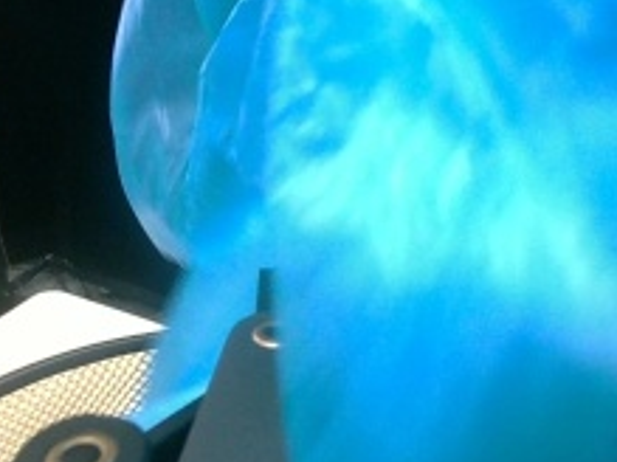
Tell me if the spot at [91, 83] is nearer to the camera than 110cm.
no
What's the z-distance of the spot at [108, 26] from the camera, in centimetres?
143.9cm
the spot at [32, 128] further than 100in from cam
no
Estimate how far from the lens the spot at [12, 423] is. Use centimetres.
54.0cm
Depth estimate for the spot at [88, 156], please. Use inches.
63.6in
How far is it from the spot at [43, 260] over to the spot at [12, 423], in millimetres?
1389mm
